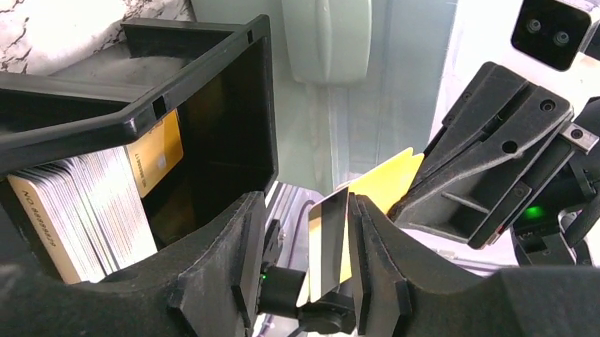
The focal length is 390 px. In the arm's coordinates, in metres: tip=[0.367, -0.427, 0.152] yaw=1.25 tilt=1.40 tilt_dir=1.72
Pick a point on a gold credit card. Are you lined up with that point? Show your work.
Gold credit card: pixel (154, 155)
Going straight down, the gripper lands at: (305, 202)
Error right in the image: about 0.080 m (as if seen from straight overhead; perspective puts the point's pixel left of the landing spot)
Error up in the image: about -0.026 m (as if seen from straight overhead; perspective puts the point's pixel above the landing spot)
Image right, in the arm's axes = (cos(yaw), sin(yaw)) = (cos(1.25), sin(1.25)) = (0.315, 0.949)
Image up, in the arm's axes = (-sin(yaw), cos(yaw)) = (-0.949, 0.315)
Move = error right * image right + error up * image up = 0.080 * (0.315, 0.949) + (-0.026) * (-0.949, 0.315) = (0.050, 0.068) m
New position = tip + move = (0.367, -0.427) + (0.050, 0.068) = (0.417, -0.359) m
Length of the move = sqrt(0.050^2 + 0.068^2) = 0.084 m
Lined up (within 0.02 m)? 0.084 >= 0.02, so no
